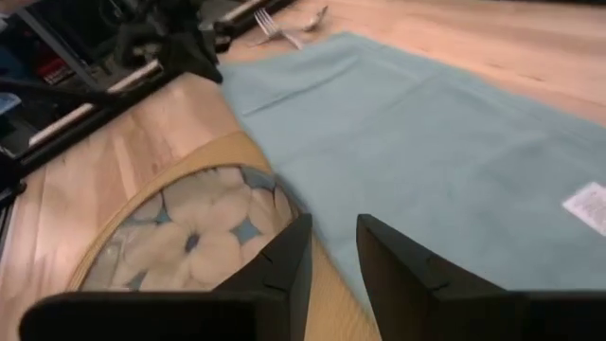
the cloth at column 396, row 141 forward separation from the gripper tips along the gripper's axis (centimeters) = 19.9
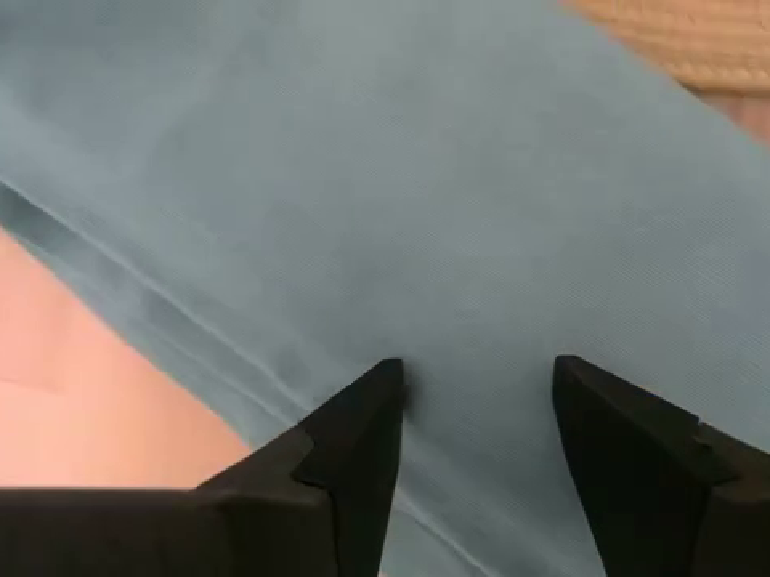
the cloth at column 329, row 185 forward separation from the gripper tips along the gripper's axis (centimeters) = 2.3
